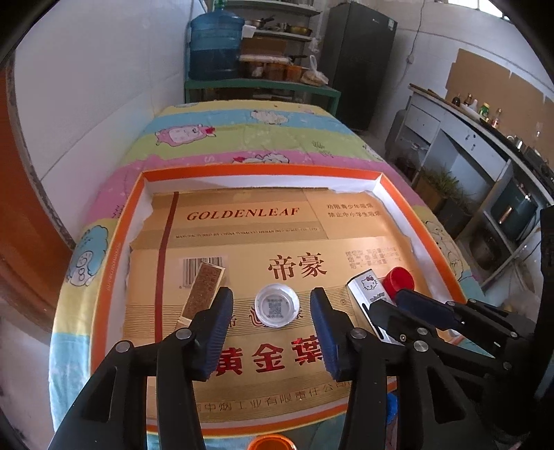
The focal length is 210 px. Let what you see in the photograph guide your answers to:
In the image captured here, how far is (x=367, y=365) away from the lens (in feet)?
0.190

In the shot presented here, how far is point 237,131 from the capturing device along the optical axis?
1.179 feet

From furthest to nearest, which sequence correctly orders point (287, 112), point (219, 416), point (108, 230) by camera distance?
1. point (287, 112)
2. point (108, 230)
3. point (219, 416)

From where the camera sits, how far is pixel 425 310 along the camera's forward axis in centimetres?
12.3

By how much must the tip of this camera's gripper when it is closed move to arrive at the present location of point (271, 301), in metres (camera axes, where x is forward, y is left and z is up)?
(0.011, 0.001, -0.009)

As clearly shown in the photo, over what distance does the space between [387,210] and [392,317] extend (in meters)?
0.172

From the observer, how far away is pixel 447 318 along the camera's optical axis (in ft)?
0.343

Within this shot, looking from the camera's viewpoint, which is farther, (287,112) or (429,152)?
(429,152)

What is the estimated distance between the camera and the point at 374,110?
185.8 cm

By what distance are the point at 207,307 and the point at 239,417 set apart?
0.251 feet

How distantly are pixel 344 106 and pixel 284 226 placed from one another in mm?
2188

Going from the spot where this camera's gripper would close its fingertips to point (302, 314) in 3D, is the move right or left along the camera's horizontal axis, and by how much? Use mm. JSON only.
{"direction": "right", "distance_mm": 22}

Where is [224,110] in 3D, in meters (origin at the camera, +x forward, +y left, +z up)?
(0.454, 0.120, 0.313)

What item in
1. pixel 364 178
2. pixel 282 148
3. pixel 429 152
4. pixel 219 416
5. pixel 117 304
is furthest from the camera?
pixel 429 152

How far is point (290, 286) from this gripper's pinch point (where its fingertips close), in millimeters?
34

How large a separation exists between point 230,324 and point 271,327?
0.029 meters

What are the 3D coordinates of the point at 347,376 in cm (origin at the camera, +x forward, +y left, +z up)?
(6.2, -2.7, -5.0)

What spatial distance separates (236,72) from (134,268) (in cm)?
109.0

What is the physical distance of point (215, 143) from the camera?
31.8cm

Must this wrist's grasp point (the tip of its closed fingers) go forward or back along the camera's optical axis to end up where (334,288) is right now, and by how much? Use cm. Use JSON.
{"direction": "forward", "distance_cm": 3.6}

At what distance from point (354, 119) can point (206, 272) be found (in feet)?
7.820

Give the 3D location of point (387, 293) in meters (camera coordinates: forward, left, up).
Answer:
(0.165, -0.101, -0.049)

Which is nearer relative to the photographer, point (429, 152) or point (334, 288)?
point (334, 288)

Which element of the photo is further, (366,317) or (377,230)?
(377,230)

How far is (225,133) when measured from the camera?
0.351 meters

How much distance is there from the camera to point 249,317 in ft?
0.469

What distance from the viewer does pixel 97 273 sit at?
0.143 m
